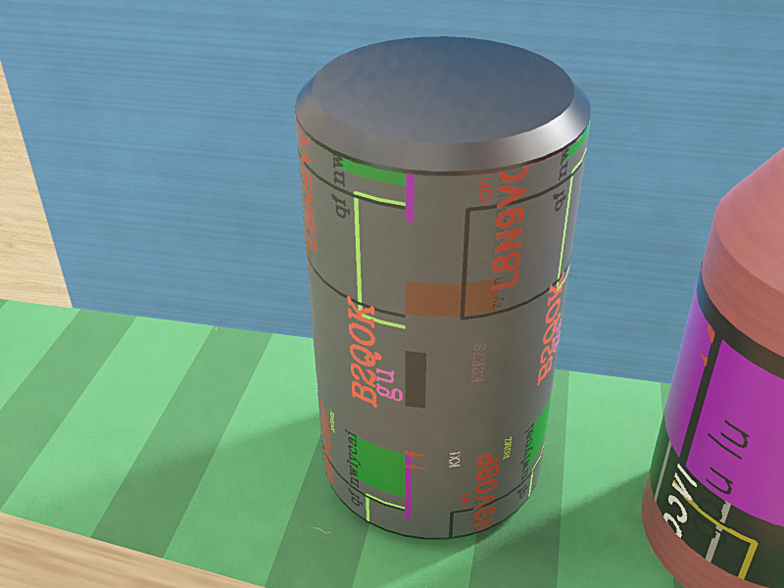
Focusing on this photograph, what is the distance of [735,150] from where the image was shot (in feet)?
1.660

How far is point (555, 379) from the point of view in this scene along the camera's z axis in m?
0.293

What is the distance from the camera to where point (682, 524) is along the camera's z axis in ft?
0.721

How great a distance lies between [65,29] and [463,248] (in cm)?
46.0

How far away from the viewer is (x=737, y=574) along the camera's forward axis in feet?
0.697

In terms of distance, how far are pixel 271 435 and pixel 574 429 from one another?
0.096 metres

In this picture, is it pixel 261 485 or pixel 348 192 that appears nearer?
pixel 348 192

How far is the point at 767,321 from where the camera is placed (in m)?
0.175

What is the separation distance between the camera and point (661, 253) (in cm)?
55.7

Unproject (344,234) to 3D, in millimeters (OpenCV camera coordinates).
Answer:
(-10, -13, 186)

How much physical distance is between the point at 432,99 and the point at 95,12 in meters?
0.423

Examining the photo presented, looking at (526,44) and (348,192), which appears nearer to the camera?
(348,192)

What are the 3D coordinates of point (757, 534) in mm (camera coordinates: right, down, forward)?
(86, 57, 202)

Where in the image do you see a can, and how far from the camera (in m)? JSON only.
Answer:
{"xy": [438, 272], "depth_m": 0.182}

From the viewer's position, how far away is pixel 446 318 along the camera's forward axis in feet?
0.620

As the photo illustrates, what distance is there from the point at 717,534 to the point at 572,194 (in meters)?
0.092

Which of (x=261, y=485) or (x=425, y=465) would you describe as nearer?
(x=425, y=465)

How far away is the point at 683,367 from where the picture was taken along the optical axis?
0.209 m
